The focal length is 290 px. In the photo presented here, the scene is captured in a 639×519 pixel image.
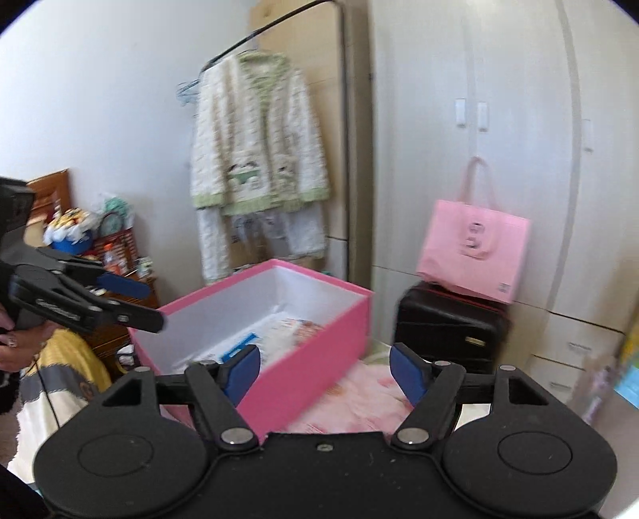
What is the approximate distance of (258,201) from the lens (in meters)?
1.028

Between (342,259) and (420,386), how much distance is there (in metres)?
1.273

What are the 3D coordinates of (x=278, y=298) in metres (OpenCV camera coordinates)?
(-0.084, 0.029, 0.549)

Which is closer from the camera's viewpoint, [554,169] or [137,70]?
[554,169]

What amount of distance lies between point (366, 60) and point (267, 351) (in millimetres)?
1241

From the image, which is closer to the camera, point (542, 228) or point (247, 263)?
point (542, 228)

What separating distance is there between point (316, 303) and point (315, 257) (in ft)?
2.982

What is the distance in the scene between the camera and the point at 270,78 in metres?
0.922

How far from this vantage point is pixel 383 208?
3.404ft

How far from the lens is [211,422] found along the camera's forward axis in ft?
0.193

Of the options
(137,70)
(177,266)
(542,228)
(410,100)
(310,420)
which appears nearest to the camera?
(310,420)

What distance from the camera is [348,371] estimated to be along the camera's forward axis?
0.420 meters

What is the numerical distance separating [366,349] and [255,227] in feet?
4.408

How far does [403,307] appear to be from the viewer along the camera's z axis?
2.919ft

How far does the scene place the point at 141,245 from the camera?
4.379ft

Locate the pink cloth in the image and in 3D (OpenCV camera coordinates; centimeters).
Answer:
(359,402), at (4.6, 15.7, 36.6)

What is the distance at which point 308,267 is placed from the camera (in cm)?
132.7

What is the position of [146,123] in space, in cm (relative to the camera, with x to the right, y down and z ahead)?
(-87.5, -78.5, 111.5)
